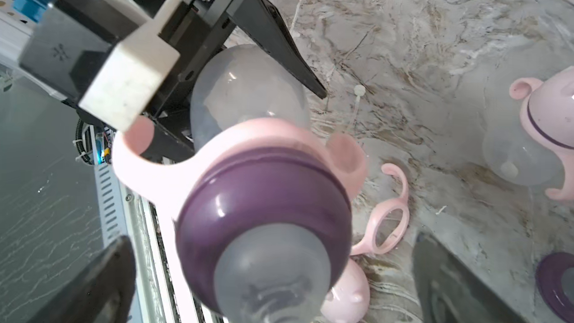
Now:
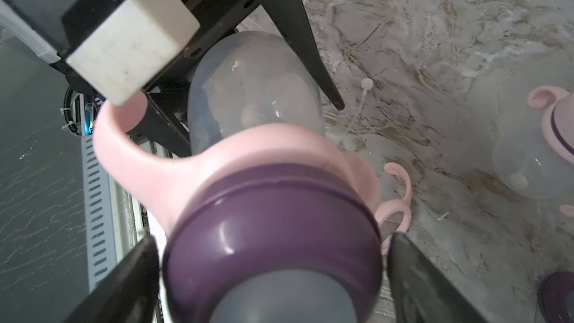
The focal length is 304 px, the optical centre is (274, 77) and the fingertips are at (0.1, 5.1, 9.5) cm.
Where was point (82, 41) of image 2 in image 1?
[87, 88]
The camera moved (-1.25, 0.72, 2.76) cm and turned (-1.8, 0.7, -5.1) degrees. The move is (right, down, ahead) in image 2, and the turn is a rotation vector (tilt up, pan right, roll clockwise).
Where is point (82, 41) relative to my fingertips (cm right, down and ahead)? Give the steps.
Match in image 1: (87, 88)
Lens distortion: small, but non-square pixels can throw off triangulation
Depth by eye ≈ 8.3 cm
Right of the camera = (x − centre x) × depth / focal length = (82 − 274) × 8.3 / 304 = -5.2 cm
Down from the camera = (y − centre y) × depth / focal length = (41 − 77) × 8.3 / 304 = -1.0 cm
From the fingertips = (right, down, depth) − fingertips = (-5.2, -1.0, 8.3) − (0.1, 5.1, 9.5) = (-5.3, -6.1, -1.2) cm
Between the fingers? no
